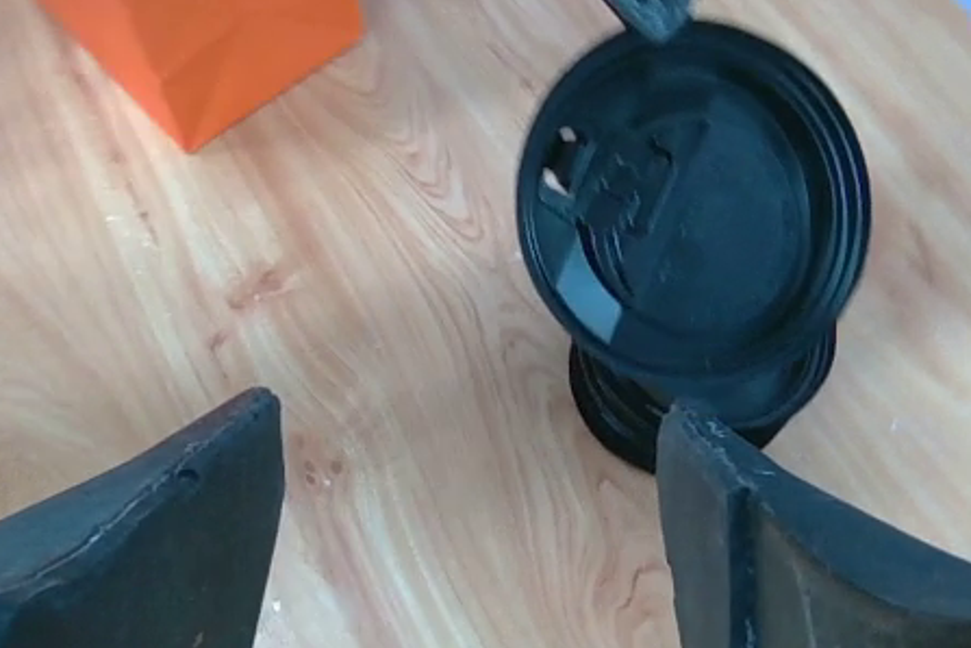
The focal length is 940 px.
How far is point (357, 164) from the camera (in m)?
0.453
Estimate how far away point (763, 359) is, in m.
0.240
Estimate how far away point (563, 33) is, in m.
0.501
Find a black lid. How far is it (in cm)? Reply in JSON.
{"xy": [689, 194], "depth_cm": 24.3}
